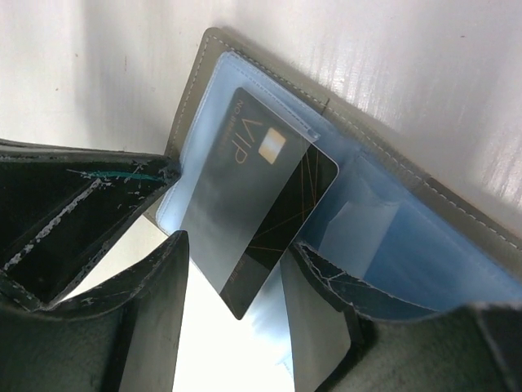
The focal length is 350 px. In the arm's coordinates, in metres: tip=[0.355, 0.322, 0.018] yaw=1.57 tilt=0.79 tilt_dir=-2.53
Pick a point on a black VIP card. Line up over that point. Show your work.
Black VIP card: at (267, 175)
Where the gripper would land: (241, 232)
Gap right in the picture ≈ 0.013 m
Gap up in the picture ≈ 0.027 m
Picture right, in the arm's axes = (cos(yaw), sin(yaw)) = (cos(1.57), sin(1.57)) = (0.001, 1.000)
Picture up, in the arm's axes = (-sin(yaw), cos(yaw)) = (-1.000, 0.001)
Move = gap right × picture right + gap up × picture up = 0.013 × (0.001, 1.000) + 0.027 × (-1.000, 0.001) = (-0.027, 0.013) m
New position = tip + move = (0.355, 0.322) + (-0.027, 0.013) = (0.328, 0.335) m
Distance to move = √((-0.027)² + 0.013²) = 0.030 m
Lined up to begin with (within 0.02 m)? 0.030 ≥ 0.02, so no
